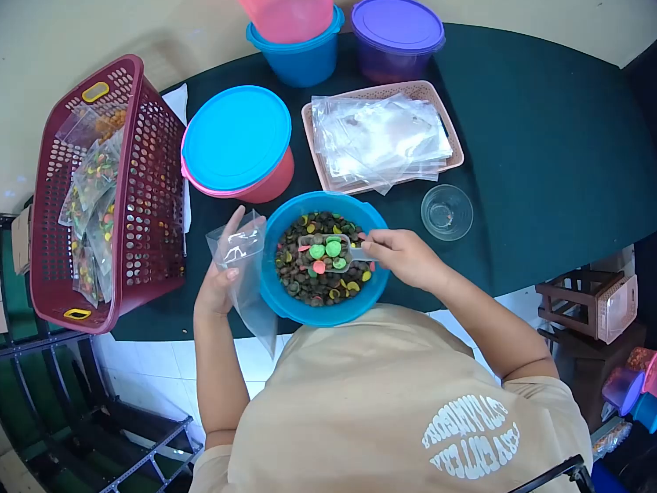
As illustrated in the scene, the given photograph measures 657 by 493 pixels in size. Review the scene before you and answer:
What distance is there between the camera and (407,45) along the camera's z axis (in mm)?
423

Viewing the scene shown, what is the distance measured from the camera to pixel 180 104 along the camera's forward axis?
64.4 centimetres

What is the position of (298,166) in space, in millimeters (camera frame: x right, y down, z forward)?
(-75, -204, 663)

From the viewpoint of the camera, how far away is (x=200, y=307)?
1.156 feet

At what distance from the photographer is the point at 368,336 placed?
0.353 meters

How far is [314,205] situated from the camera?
0.544 meters

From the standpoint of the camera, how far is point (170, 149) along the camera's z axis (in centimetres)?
52.3

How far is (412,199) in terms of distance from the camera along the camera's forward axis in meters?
0.592

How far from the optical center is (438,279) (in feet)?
1.034

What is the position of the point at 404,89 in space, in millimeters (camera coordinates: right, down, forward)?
(184, -376, 551)

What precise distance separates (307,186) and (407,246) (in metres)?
0.397

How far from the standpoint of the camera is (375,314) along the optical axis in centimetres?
41.7

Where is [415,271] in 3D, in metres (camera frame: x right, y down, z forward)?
(0.108, 0.031, 0.324)

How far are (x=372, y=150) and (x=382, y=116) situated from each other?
0.095m

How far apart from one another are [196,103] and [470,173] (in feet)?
2.520
